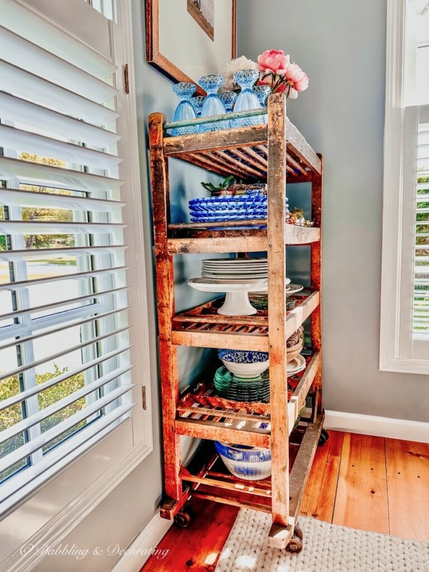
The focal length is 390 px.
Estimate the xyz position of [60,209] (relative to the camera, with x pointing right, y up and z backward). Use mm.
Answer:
(-342, 169, -855)

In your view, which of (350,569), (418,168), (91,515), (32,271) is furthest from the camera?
(418,168)

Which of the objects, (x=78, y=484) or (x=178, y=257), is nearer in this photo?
(x=78, y=484)

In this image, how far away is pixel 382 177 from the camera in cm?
171

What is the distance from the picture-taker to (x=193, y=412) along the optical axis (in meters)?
1.19

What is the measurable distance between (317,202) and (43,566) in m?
1.57

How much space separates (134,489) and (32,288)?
26.4 inches

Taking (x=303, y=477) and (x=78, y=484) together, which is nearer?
(x=78, y=484)

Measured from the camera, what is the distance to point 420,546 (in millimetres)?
1186

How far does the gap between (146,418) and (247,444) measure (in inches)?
12.1

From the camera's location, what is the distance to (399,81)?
5.33 ft

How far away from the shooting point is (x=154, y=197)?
113cm

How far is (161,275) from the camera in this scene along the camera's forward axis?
1.15 m

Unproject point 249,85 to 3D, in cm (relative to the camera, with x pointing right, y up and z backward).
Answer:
(10, 57, -110)

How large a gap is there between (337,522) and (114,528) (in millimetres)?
750

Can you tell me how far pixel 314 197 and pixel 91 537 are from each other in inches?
58.7

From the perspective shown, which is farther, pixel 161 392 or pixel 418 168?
pixel 418 168

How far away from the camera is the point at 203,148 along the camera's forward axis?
3.46 ft

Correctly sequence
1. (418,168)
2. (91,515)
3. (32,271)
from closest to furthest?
(32,271)
(91,515)
(418,168)

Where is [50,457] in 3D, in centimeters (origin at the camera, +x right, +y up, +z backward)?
(-35, -36, -82)

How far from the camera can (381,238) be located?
1.73 meters

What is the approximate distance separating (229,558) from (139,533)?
0.28 m

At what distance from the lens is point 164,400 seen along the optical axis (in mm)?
1203
